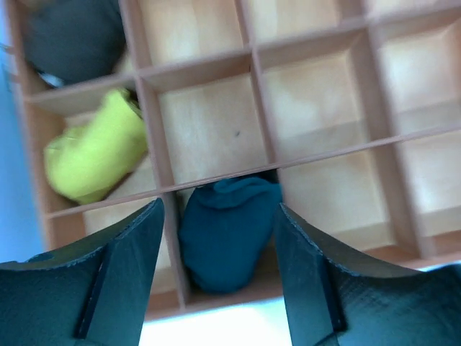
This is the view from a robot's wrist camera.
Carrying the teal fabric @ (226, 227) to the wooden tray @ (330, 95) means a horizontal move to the right in the frame.
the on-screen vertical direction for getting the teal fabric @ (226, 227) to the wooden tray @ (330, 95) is up
